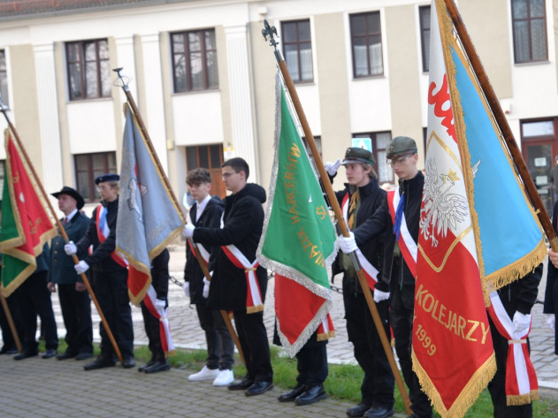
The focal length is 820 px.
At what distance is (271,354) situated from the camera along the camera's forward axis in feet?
29.1

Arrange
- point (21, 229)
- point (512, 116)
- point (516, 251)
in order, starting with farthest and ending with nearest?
point (512, 116)
point (21, 229)
point (516, 251)

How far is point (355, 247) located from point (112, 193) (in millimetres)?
4239

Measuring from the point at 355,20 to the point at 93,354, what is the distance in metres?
20.1

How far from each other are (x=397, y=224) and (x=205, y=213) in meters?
2.75

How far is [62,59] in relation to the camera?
99.9 ft

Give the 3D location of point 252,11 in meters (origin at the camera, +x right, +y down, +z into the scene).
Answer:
(-0.91, -6.83, 28.54)

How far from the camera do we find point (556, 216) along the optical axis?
5.06 meters

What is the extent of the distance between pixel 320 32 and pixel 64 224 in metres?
19.1

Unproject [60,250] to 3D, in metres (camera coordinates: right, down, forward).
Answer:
(-2.56, 0.49, 9.87)

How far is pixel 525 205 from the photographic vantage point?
448 cm

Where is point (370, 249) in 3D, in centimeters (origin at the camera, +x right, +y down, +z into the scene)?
(71, 32, 641)

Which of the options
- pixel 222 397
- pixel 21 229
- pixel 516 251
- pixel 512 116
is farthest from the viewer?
pixel 512 116

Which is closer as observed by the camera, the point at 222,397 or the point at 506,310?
the point at 506,310

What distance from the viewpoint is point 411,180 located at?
569 cm

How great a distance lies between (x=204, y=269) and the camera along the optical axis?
799cm

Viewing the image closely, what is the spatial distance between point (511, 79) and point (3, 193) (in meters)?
19.6

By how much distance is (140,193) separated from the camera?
8.68 meters

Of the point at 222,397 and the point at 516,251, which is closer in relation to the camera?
the point at 516,251

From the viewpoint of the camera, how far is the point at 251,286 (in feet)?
24.5

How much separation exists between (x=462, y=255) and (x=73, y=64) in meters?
27.7

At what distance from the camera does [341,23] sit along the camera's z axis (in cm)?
2766

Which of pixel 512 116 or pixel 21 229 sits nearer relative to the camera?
pixel 21 229
